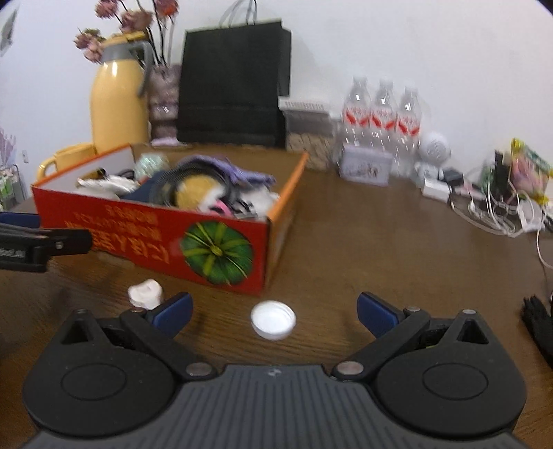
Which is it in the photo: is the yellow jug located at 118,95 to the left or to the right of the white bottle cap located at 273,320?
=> Left
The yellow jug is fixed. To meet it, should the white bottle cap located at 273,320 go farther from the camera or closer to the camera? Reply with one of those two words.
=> Farther
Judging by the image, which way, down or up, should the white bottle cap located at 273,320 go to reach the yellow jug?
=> Up
